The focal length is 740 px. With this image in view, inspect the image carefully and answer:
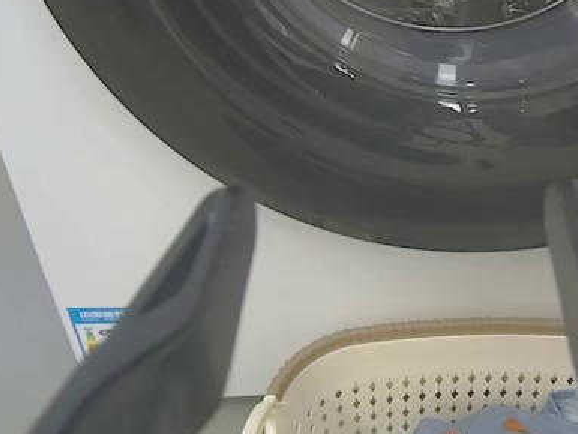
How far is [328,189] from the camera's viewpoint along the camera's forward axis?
45.2cm

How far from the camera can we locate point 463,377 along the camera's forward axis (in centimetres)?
55.1

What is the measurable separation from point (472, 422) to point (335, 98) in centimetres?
25.0

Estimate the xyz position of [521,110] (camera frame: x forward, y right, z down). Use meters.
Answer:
(0.424, 0.136, -0.060)

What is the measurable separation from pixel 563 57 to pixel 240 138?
0.198 metres

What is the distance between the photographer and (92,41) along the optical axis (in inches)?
15.61

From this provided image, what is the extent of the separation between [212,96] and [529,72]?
188 mm

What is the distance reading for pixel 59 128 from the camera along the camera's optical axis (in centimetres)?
47.2

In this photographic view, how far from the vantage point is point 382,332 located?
21.11 inches

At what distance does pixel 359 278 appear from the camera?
21.39 inches

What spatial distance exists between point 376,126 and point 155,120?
12.2 cm

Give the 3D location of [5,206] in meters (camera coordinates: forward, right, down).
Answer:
(0.858, -0.293, -0.015)

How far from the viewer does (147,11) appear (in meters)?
0.388

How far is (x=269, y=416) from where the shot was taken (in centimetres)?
49.3

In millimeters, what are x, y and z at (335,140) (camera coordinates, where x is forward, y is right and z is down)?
(432, 27, -43)

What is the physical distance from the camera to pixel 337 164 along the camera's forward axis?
1.446 feet
